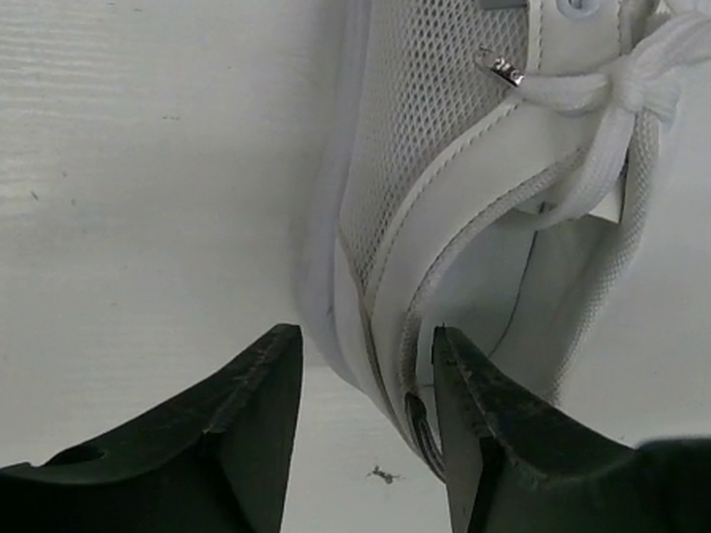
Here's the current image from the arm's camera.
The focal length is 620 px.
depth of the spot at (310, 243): 20.6 cm.
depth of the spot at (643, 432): 28.1 cm.
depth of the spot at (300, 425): 23.5 cm.
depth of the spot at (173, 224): 19.3 cm.
